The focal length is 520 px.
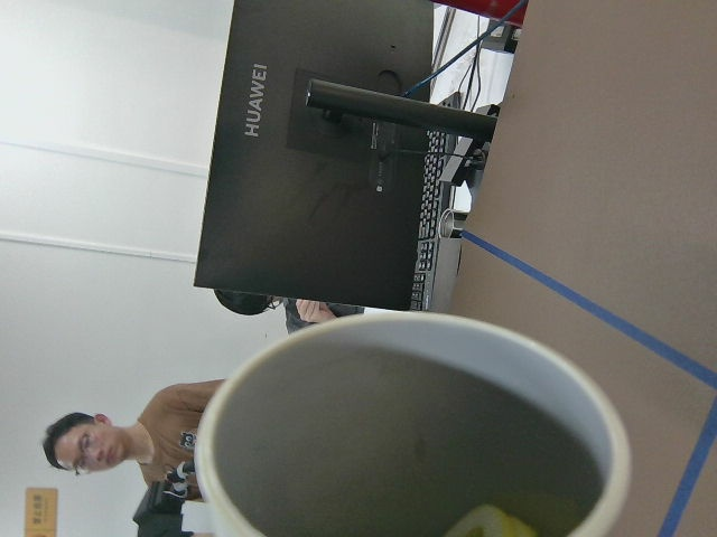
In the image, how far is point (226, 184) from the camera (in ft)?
2.310

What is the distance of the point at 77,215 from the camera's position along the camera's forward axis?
7.513ft

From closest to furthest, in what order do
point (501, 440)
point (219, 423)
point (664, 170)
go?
point (219, 423) < point (501, 440) < point (664, 170)

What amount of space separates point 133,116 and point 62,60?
342 millimetres

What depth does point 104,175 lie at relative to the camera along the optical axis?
227.9 cm

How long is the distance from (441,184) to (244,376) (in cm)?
92.2

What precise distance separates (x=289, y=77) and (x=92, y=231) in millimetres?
1924

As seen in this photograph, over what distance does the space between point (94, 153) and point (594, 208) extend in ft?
7.497

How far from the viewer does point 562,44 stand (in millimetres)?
549

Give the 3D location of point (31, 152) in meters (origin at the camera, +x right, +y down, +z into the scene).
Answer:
(-1.390, -0.485, 2.189)

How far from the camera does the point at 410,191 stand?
79.5cm

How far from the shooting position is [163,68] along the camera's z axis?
2248 mm

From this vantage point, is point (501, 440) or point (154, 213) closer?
point (501, 440)

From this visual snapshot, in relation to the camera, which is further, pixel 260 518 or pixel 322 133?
pixel 322 133

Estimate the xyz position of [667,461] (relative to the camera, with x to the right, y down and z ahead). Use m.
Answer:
(0.219, 0.139, 0.368)

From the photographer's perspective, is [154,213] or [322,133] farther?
[154,213]

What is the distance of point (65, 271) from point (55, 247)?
11.4 cm

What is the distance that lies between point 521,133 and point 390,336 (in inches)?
20.60

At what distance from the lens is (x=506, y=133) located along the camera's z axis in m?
0.634

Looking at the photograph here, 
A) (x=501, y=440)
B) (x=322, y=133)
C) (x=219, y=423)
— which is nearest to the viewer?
(x=219, y=423)

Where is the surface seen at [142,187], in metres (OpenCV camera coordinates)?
(-0.976, -0.358, 2.331)

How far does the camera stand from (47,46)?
2121mm

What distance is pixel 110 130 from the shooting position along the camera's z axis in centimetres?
224.7
